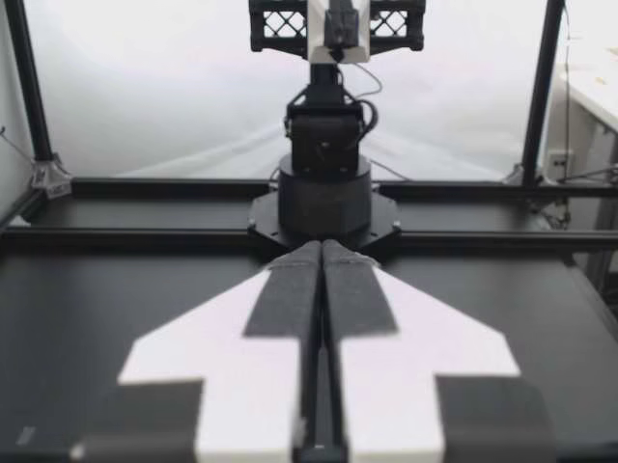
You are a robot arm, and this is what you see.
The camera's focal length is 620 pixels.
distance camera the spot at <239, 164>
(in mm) Maybe 1037 mm.
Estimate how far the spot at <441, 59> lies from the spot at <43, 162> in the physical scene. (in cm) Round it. Best guess: 62 cm.
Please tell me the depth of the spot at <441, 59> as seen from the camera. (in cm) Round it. It's 95 cm away.
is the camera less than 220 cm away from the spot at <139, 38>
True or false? true
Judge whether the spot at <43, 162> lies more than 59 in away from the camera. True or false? false
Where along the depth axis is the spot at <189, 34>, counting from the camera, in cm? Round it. I'd estimate 93 cm.
